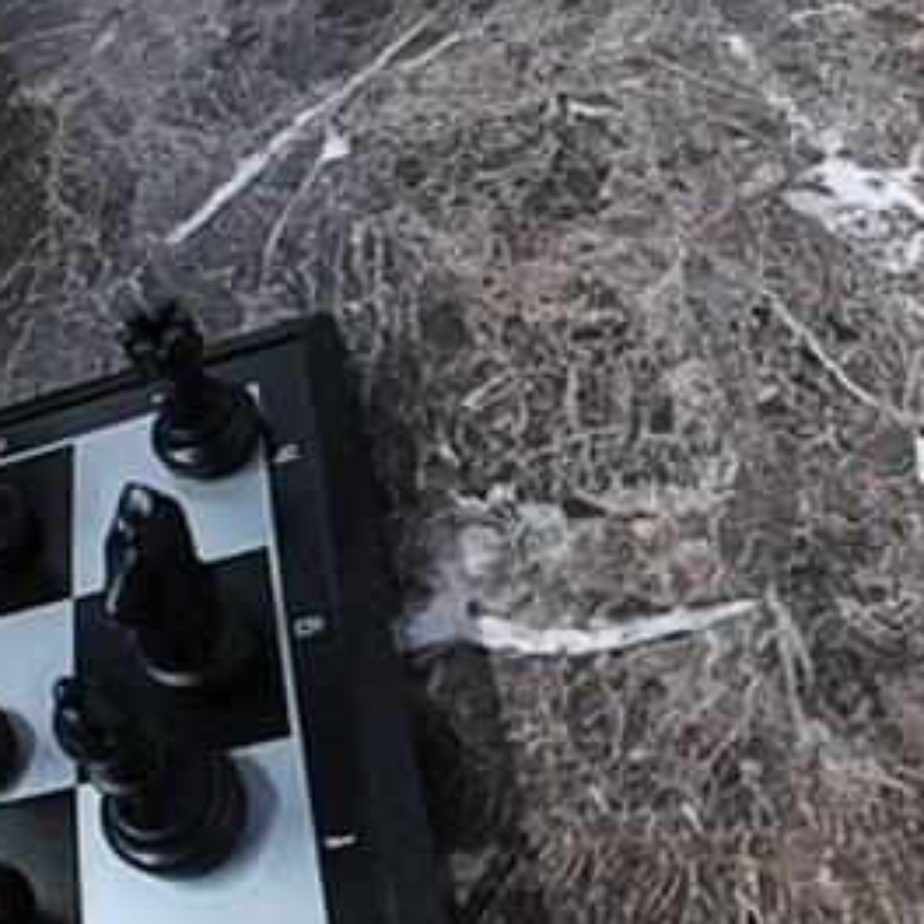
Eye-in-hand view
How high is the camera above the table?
The camera is at 157 mm.
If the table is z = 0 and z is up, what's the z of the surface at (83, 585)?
It's 17 mm up.
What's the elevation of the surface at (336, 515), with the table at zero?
It's 17 mm up.
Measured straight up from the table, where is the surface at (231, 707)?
It's 17 mm up.
